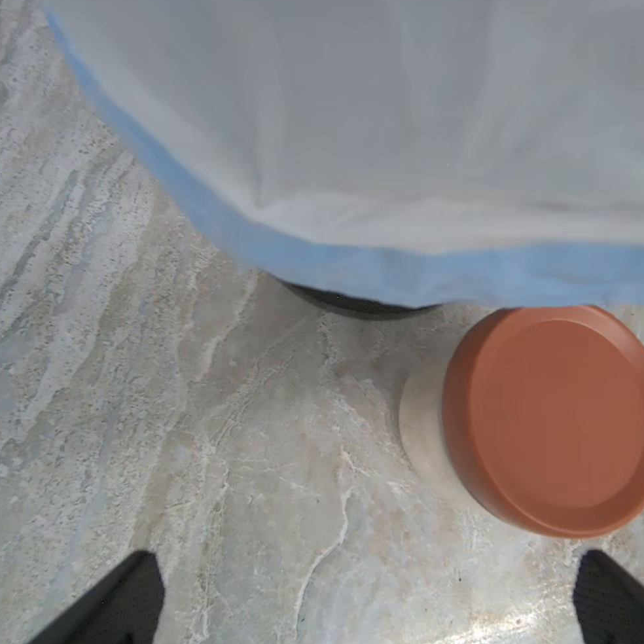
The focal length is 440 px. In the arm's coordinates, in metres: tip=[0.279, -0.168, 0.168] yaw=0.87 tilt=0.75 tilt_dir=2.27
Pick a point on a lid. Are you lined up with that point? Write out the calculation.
Lid: pixel (555, 398)
Going straight down, the gripper lands at: (328, 491)
Gap right in the image ≈ 0.078 m
Gap up in the image ≈ 0.038 m
Image right, in the arm's axes = (cos(yaw), sin(yaw)) = (cos(0.87), sin(0.87)) = (0.645, 0.764)
Image up, in the arm's axes = (-sin(yaw), cos(yaw)) = (-0.764, 0.645)
Move = gap right · image right + gap up · image up = 0.078 · (0.645, 0.764) + 0.038 · (-0.764, 0.645) = (0.021, 0.084) m
New position = tip + move = (0.279, -0.168) + (0.021, 0.084) = (0.300, -0.084) m
Length of the move = √(0.021² + 0.084²) = 0.087 m
Lined up (within 0.02 m)? 0.087 ≥ 0.02, so no
